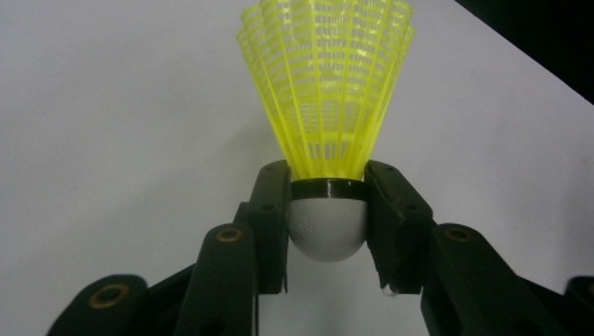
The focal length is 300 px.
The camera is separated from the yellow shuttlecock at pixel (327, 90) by 8.1 centimetres.
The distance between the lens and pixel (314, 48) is 7.8 centimetres.
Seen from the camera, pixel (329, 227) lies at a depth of 8.5 centimetres.
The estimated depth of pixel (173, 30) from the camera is 17.0 centimetres.
